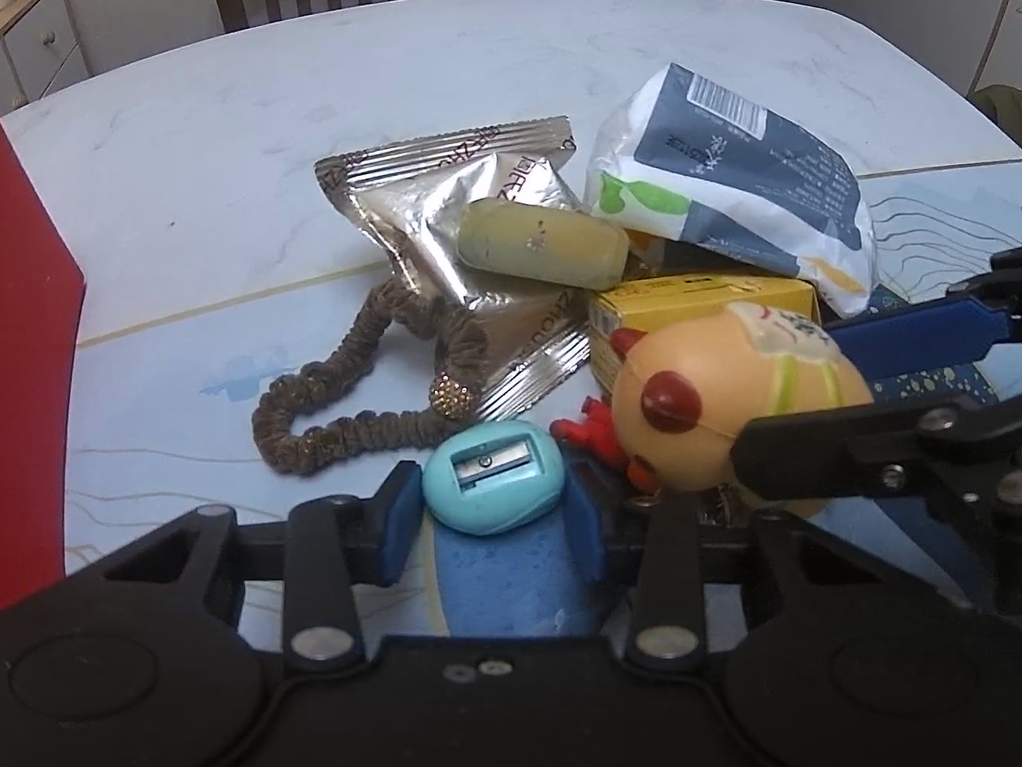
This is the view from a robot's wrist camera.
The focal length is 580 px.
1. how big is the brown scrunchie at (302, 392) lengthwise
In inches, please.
Roughly 2.8 inches at its longest.
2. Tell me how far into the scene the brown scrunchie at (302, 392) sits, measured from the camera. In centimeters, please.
About 17.3 centimeters from the camera.
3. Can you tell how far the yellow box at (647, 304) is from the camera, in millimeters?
The depth is 161 millimeters.
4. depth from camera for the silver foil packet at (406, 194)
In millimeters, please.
180 millimeters.
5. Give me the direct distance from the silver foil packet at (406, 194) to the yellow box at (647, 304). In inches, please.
About 3.3 inches.
